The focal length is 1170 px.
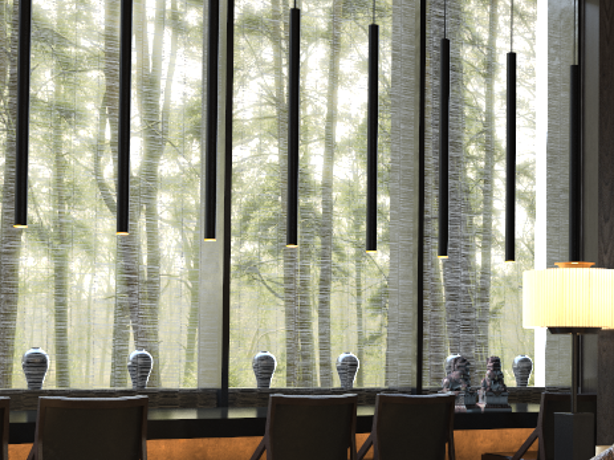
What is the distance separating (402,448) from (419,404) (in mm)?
226

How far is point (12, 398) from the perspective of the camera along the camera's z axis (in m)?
6.63

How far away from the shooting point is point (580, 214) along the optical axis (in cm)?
892

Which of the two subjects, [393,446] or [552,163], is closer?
[393,446]

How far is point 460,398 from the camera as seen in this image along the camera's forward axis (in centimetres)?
636

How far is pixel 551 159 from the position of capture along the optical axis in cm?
919

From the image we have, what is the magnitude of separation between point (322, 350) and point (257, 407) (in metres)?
16.2

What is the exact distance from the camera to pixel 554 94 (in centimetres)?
922

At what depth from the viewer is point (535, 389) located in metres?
8.64

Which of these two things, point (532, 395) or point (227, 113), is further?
point (532, 395)

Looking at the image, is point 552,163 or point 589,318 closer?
point 589,318

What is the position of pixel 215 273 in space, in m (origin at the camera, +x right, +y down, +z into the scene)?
(-0.57, 0.28, 7.34)

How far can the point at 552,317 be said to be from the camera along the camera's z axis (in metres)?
4.16

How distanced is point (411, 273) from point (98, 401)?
3801mm

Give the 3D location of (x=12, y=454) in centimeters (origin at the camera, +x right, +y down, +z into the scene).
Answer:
(-133, 102, 532)

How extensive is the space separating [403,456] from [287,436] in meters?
0.67

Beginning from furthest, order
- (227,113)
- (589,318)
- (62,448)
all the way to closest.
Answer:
(227,113) → (62,448) → (589,318)

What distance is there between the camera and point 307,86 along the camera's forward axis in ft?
76.1

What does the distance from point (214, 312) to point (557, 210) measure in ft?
10.3

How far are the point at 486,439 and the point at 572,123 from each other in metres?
2.07

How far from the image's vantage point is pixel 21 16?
18.3 ft

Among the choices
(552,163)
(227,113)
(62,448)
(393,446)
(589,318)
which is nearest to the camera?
(589,318)

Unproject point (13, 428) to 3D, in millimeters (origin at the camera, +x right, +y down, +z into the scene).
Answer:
(-1245, 847, 4997)
